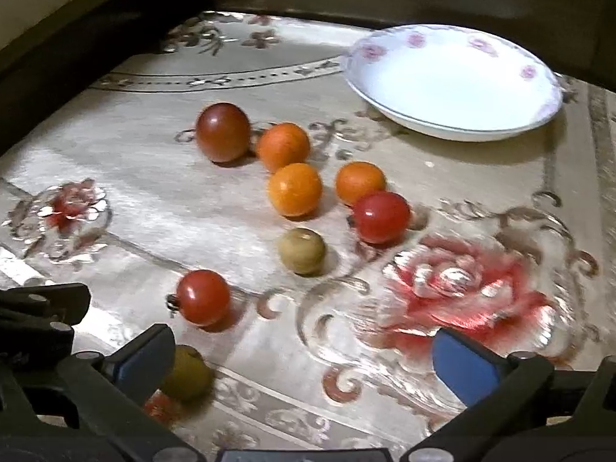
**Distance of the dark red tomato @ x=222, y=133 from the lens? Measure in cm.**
28.3 centimetres

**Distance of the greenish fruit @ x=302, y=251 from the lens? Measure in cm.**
22.4 centimetres

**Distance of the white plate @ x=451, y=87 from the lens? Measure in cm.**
34.6 centimetres

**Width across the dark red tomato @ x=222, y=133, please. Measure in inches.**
1.5 inches

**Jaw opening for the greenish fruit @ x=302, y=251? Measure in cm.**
2.6 centimetres

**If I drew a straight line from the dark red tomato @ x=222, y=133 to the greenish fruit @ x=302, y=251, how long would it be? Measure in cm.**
10.9 centimetres

